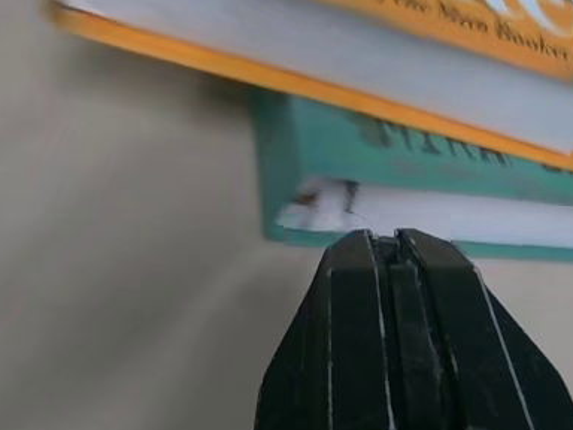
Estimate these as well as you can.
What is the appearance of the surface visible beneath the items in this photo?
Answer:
The surface is plain, smooth-looking and greyish-beige.
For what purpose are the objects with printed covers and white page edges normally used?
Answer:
They are normally used for reading.
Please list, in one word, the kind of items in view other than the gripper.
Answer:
Books
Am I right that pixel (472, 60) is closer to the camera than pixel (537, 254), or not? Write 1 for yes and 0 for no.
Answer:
1
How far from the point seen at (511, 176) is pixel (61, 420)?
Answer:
5.3 inches
